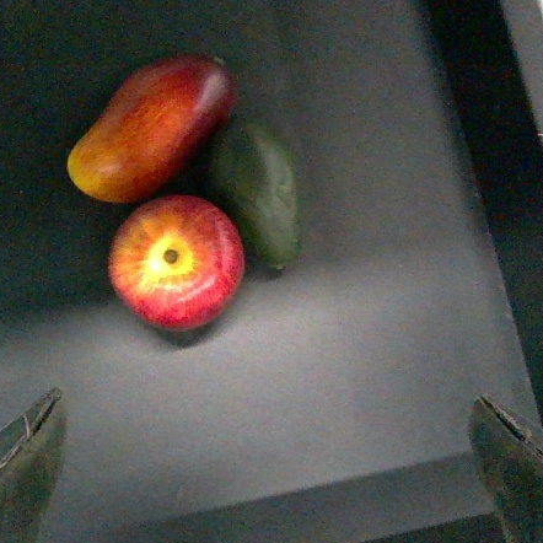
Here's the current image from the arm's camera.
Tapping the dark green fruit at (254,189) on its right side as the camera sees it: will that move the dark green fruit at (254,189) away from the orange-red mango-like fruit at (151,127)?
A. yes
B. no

B. no

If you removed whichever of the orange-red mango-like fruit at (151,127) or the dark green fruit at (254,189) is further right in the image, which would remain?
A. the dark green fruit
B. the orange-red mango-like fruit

B. the orange-red mango-like fruit

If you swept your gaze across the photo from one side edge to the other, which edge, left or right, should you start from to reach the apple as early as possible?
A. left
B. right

A. left

